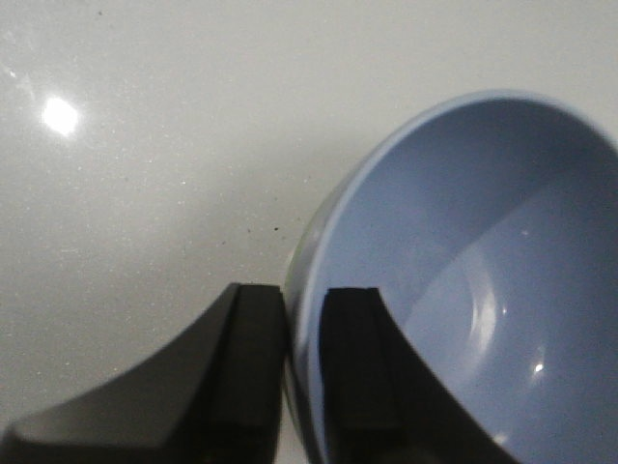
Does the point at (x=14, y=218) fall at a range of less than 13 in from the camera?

yes

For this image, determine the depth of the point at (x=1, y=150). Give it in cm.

20.1 cm.

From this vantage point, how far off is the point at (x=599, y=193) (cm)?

I'd say 15.6 cm.

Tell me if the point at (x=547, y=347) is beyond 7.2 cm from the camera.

yes

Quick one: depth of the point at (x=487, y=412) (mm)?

Roughly 167 mm from the viewpoint.

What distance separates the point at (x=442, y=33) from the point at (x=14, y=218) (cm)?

Close to 21.1 cm.

